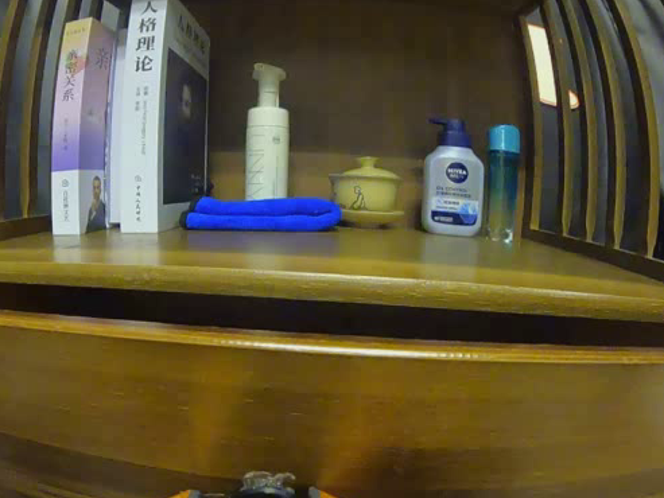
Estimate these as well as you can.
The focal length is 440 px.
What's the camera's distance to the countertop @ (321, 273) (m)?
0.197 m.
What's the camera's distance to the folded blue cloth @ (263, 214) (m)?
0.382 m.
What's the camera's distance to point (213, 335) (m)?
0.118 m.
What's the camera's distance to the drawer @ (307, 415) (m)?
0.117 m.
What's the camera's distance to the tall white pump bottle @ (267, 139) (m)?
0.428 m.
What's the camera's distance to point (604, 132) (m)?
0.341 m.
